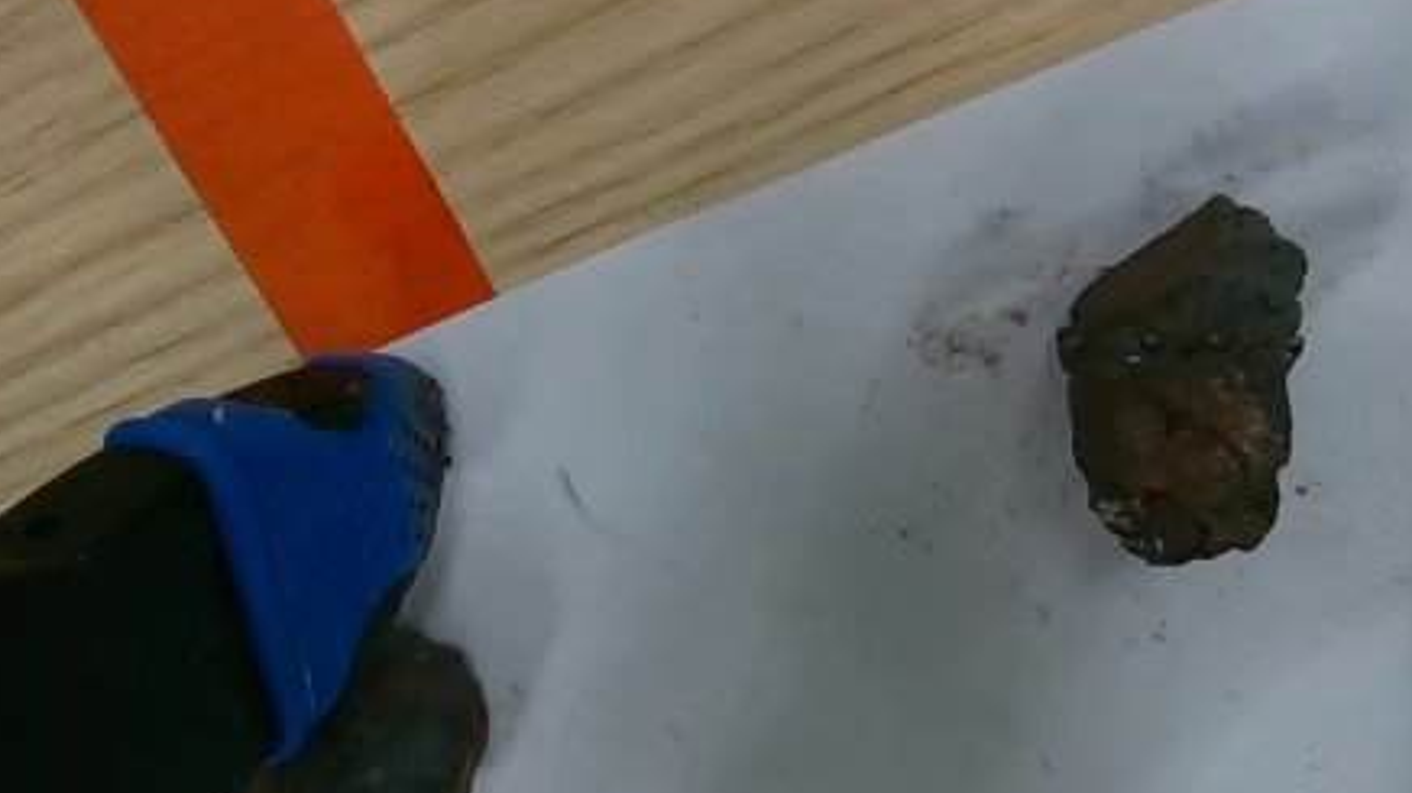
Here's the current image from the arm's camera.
width of the rough dark brown mineral near [1180, 344]?
about 1.7 cm

Give me the longest visible dimension of the rough dark brown mineral near [1180, 344].
about 2.9 cm

Tell me the distance from the camera to the rough dark brown mineral near [1180, 344].
about 10.1 cm

